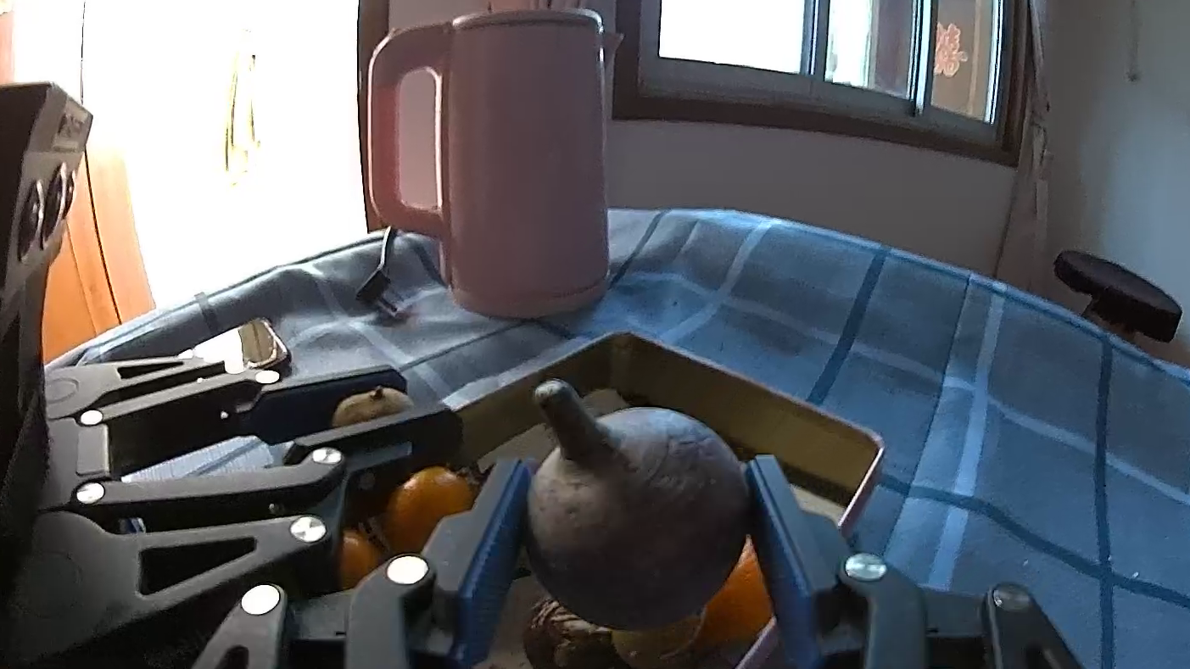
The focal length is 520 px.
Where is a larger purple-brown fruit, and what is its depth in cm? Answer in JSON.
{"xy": [636, 511], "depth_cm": 8.9}
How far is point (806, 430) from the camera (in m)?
0.218
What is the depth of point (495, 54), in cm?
30.5
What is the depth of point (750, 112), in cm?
119.6
